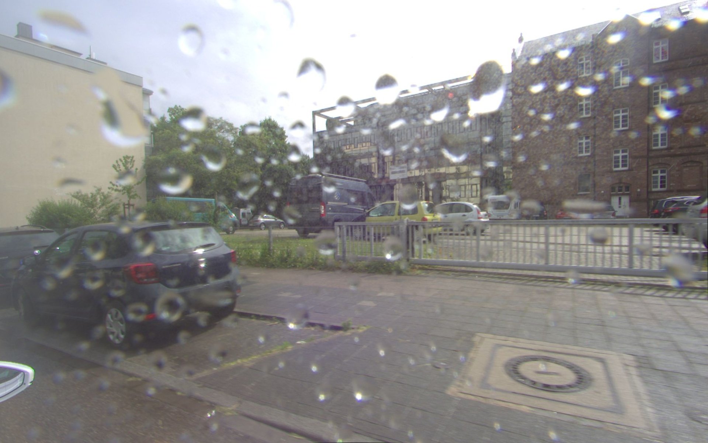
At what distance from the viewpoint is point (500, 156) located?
46.2 meters

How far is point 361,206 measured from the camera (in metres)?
16.7

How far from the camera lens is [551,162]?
39012 mm

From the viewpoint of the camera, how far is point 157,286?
4.32m

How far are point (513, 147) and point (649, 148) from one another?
1213cm

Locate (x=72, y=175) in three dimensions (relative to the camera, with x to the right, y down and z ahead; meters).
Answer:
(-25.59, -4.62, 32.84)

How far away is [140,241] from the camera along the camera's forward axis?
4424 mm

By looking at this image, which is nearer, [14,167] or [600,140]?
[14,167]

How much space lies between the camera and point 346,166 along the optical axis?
53.5 meters

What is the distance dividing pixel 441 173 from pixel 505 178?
823 cm

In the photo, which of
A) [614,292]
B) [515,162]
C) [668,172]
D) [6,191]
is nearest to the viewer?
[614,292]

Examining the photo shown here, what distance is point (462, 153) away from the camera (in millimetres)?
43954

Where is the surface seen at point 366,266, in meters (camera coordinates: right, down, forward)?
(0.28, 0.89, 8.76)

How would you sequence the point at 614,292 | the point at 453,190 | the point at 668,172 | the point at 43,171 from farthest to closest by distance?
1. the point at 453,190
2. the point at 668,172
3. the point at 43,171
4. the point at 614,292

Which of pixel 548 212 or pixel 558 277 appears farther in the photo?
pixel 548 212

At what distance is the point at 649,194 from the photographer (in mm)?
34556

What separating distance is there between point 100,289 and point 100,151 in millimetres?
37771

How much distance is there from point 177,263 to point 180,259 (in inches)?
2.4

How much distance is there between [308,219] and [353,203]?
2277mm

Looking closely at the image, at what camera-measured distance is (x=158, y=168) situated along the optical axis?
13938 mm

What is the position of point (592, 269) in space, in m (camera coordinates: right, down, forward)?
(4.51, 0.75, 6.87)

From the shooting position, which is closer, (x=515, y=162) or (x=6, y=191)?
(x=6, y=191)

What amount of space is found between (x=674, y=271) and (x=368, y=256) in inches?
237
